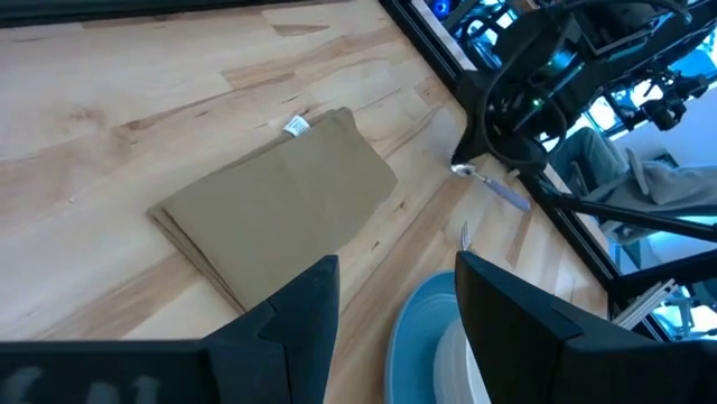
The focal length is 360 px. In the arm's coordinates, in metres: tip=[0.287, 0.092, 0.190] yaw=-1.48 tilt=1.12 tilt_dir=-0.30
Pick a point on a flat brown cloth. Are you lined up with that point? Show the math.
Flat brown cloth: at (280, 208)
Going straight down, the gripper lands at: (196, 376)
Offset right in the image ≈ 0.030 m
Offset up in the image ≈ 0.135 m
Image right, in the arm's axes = (cos(yaw), sin(yaw)) = (cos(-1.48), sin(-1.48)) = (0.091, -0.996)
Image up, in the arm's axes = (-sin(yaw), cos(yaw)) = (0.996, 0.091)
Move = offset right * image right + offset up * image up = 0.030 * (0.091, -0.996) + 0.135 * (0.996, 0.091) = (0.137, -0.018) m
Goal = tip + move = (0.287, 0.092) + (0.137, -0.018) = (0.424, 0.074) m
Distance to move = sqrt(0.137^2 + (-0.018)^2) = 0.138 m
Lined up (within 0.02 m)? 0.138 >= 0.02, so no
